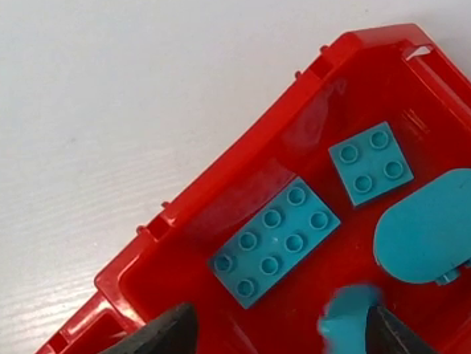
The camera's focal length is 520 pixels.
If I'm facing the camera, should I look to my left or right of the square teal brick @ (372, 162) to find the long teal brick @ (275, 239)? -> right
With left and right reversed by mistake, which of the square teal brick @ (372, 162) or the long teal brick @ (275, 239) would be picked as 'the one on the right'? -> the long teal brick
